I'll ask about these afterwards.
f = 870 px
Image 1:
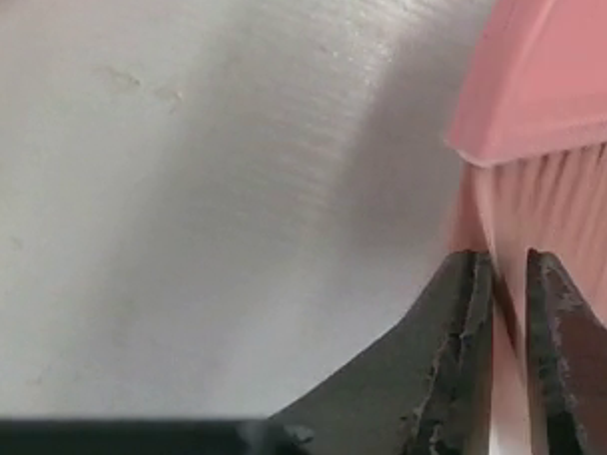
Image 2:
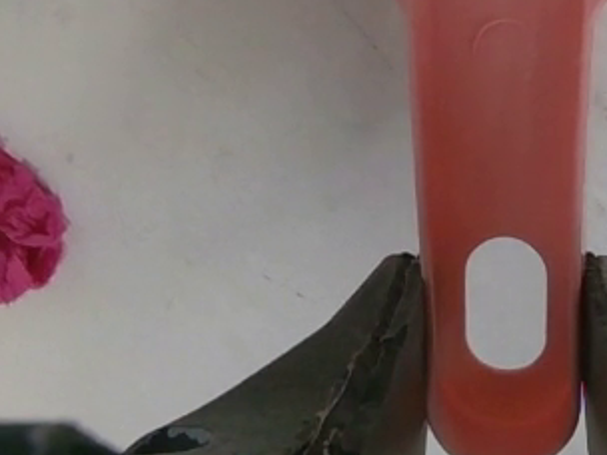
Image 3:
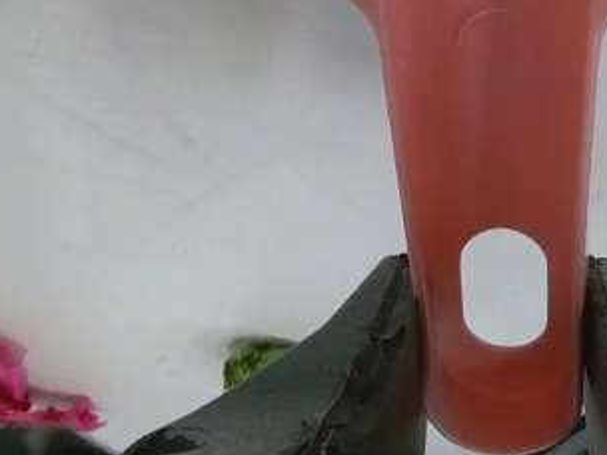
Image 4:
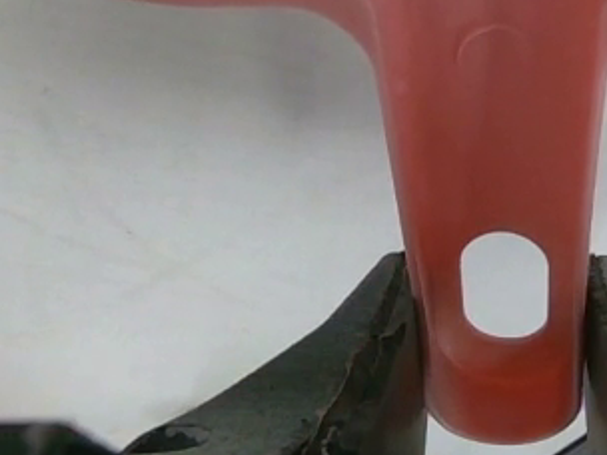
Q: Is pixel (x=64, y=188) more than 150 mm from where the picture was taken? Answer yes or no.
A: Yes.
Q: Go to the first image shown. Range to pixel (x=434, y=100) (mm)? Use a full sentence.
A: Looking through the camera, pixel (x=434, y=100) is about 256 mm away.
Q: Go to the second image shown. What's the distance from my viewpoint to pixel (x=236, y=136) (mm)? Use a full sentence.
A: Judging by eye, pixel (x=236, y=136) is 198 mm from the camera.
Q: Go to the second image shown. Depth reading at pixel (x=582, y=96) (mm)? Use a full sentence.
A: The distance between the lens and pixel (x=582, y=96) is 112 mm.
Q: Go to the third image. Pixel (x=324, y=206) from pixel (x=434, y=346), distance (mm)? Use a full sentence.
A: The direct distance between pixel (x=324, y=206) and pixel (x=434, y=346) works out to 97 mm.
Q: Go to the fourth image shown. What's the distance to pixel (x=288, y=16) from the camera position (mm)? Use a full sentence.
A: In camera coordinates, pixel (x=288, y=16) has a depth of 147 mm.
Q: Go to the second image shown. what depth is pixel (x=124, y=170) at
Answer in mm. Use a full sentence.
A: The estimated depth of pixel (x=124, y=170) from the camera is 214 mm.
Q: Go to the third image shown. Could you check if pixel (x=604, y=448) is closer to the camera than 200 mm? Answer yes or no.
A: Yes.
